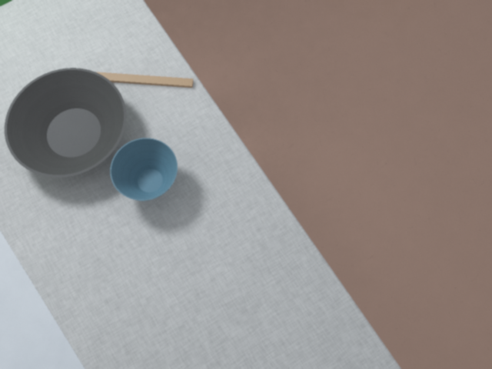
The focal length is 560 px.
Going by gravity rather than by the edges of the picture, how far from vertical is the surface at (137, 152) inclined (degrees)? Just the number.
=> 30
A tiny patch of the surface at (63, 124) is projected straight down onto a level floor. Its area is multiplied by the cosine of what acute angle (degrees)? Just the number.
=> 0
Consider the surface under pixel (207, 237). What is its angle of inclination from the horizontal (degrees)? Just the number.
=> 0
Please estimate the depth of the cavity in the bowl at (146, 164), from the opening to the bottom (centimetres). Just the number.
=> 5
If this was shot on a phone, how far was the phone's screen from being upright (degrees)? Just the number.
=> 70
